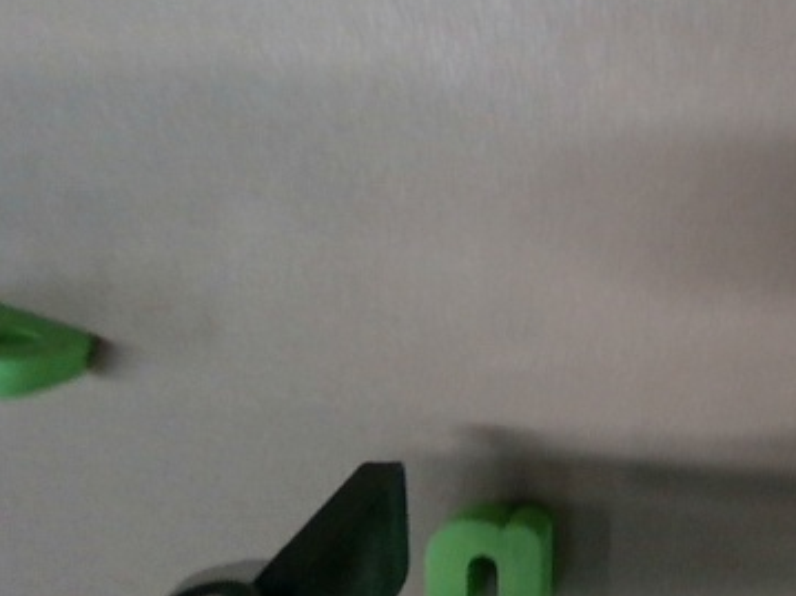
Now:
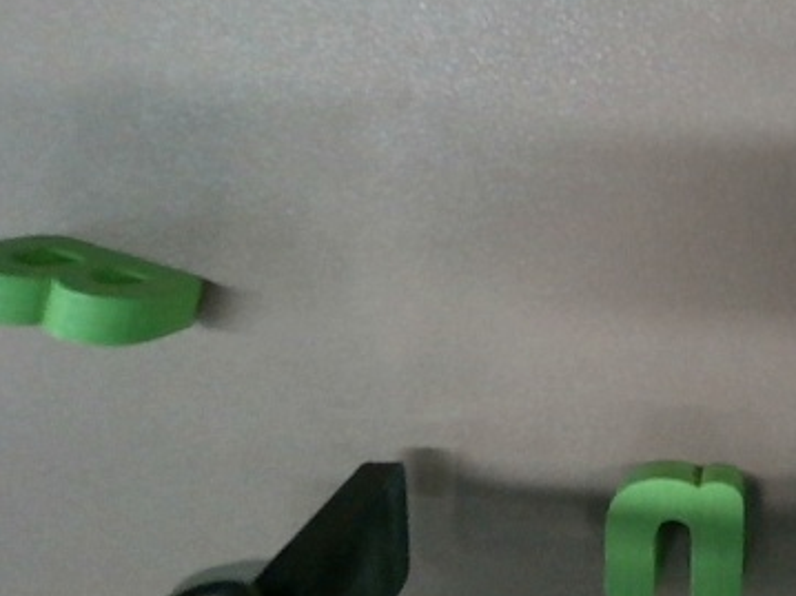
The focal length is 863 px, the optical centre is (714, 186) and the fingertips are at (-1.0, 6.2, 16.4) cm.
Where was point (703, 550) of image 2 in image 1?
[508, 583]
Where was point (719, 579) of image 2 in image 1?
out of view
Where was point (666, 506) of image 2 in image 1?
[475, 545]
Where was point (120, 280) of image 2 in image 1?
[14, 339]
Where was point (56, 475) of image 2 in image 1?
out of view
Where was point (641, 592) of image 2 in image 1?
out of view
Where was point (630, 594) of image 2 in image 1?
out of view
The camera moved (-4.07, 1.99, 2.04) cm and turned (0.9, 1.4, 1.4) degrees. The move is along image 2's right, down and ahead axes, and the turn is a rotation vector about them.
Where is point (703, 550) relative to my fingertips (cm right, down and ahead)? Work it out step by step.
Match in image 1: (508, 583)
Lens distortion: small
With the camera's turn undone = (508, 583) rotated by (-0.9, -1.4, -1.4) degrees = (494, 607)
Parallax in x = 494 − 703 = -209 px
Pixels from centre = 494 − 714 = -220 px
Depth = (focal length × move right − pixels from centre × move ahead) / parallax = (863 × (-4.07) − (-220) × 2.04) / (-209) = (-3512.41 − (-448.8)) / (-209) = -3063.61 / (-209) = 14.7 cm
Right of the camera = (x − centre x) × depth / focal length = (703 − 714) × 14.7 / 863 = -0.2 cm
Down from the camera = (y − centre y) × depth / focal length = (550 − 186) × 14.7 / 863 = 6.2 cm
Offset = (right, down, depth) − fingertips = (-0.2, 6.2, 14.7) − (-1.0, 6.2, 16.4) = (0.8, 0.0, -1.7) cm
Would closing now pinch that exact spot? yes
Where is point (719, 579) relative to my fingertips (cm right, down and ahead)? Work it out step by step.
Match in image 1: out of view, so can't triangulate
Estimated depth ≈ 14.6 cm
Right of the camera = (x − centre x) × depth / focal length = (719 − 714) × 14.6 / 863 = 0.1 cm
Down from the camera = (y − centre y) × depth / focal length = (579 − 186) × 14.6 / 863 = 6.6 cm
Offset = (right, down, depth) − fingertips = (0.1, 6.6, 14.6) − (-1.0, 6.2, 16.4) = (1.1, 0.4, -1.8) cm
Would closing now pinch that exact spot? yes
